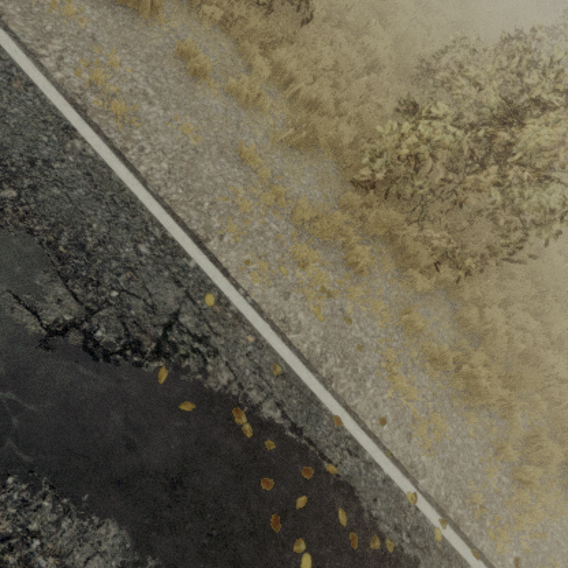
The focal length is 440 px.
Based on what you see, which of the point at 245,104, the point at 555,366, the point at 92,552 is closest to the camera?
the point at 92,552

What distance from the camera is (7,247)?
385cm

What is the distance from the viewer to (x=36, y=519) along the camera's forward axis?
10.6ft

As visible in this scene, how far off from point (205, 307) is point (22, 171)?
2.33 meters

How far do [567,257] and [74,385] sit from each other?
11.6 metres

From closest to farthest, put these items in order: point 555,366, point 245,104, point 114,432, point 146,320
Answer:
point 114,432
point 146,320
point 245,104
point 555,366

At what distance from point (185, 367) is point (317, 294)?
91.4 inches

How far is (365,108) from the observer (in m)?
8.51

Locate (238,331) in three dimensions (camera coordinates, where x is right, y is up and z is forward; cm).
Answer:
(-54, -53, 495)

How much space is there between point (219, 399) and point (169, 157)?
10.3 feet

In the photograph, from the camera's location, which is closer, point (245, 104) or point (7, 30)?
point (7, 30)

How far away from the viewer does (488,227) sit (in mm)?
8824

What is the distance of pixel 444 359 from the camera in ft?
22.1

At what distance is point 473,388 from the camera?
6923 millimetres

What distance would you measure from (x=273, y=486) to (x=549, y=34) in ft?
48.2

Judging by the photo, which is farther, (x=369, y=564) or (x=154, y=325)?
(x=369, y=564)

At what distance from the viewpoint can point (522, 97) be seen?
9548 millimetres

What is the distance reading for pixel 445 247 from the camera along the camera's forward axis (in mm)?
7676

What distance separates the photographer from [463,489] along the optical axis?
6.17 meters

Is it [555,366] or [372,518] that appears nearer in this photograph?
[372,518]

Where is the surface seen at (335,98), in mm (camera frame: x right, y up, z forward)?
(968, 3612, 8499)

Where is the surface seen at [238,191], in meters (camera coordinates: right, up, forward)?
(-0.64, 1.26, 5.87)

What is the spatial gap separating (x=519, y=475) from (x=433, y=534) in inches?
81.7
